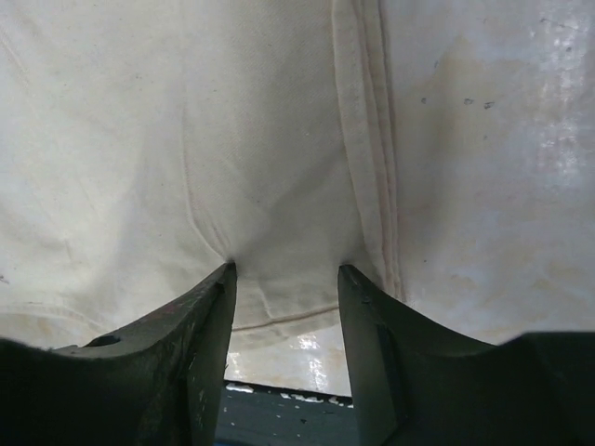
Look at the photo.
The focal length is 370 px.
How far does the camera sit from point [328, 89]?
Answer: I'd estimate 11.7 centimeters.
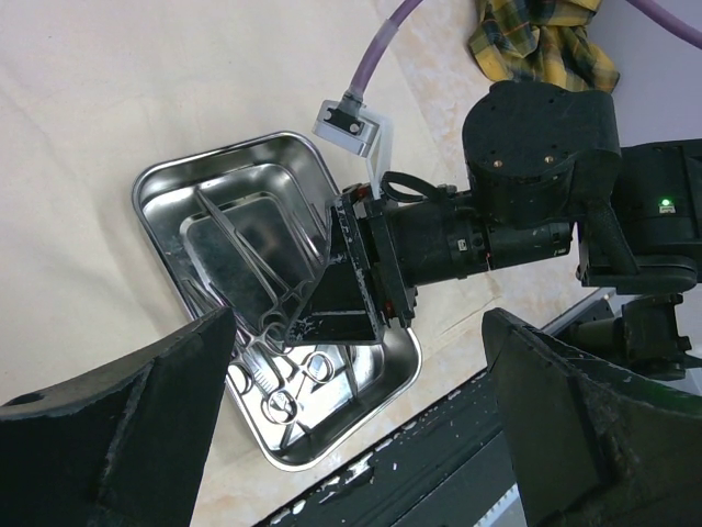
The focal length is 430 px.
How far does the camera sit from point [610, 257]?
Answer: I'd estimate 22.5 centimeters.
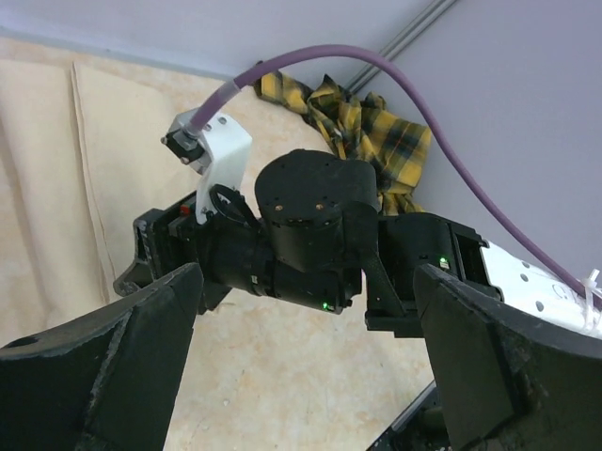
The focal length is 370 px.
How far does the camera sit from point [250, 326]?
Answer: I'd estimate 51.9 centimeters.
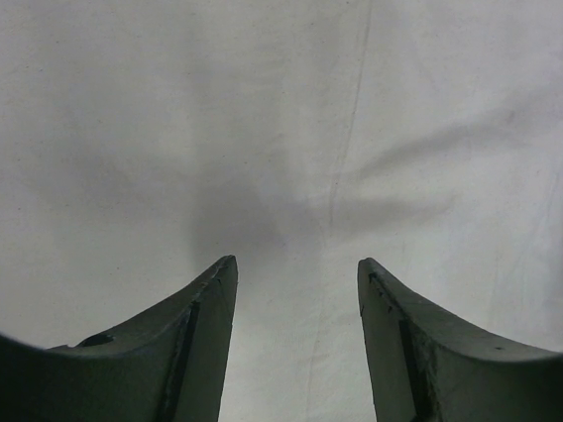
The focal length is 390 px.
How far does the camera sit from point [468, 250]?
Answer: I'd estimate 24.4 centimeters.
